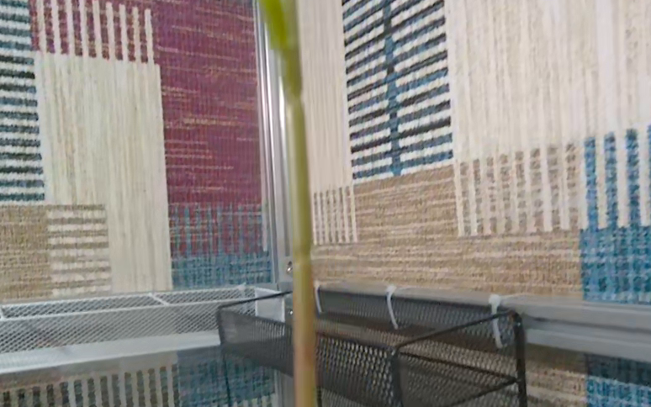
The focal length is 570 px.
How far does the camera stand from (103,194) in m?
0.68

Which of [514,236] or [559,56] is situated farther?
[514,236]

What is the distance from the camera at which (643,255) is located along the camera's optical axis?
1.302ft

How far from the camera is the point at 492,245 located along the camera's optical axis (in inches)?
19.87

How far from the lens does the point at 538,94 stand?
0.46 meters

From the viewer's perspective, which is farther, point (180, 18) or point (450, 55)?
point (180, 18)

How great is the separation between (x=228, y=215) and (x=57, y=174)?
213mm

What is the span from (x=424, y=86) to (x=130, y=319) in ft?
1.23

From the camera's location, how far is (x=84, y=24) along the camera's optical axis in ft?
2.23

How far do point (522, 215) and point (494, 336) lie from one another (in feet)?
0.32

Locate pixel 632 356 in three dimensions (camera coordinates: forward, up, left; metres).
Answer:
(0.351, -0.090, -0.191)

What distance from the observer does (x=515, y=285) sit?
1.591ft

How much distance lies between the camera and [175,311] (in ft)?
2.06

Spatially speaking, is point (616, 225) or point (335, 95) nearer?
point (616, 225)

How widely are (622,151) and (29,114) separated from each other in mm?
581

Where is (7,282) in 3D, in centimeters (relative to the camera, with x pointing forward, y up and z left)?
(61.0, -8.4, 35.1)

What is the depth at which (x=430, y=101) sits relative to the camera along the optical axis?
0.56 meters

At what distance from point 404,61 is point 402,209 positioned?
0.13m

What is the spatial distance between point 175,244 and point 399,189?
297 millimetres

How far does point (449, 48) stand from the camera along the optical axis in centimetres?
53.7

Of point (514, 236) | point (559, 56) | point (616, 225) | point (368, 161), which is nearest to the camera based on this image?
point (616, 225)

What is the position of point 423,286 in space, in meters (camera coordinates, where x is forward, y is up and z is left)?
(0.578, -0.082, -0.099)

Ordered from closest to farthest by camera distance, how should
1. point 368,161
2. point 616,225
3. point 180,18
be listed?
point 616,225
point 368,161
point 180,18
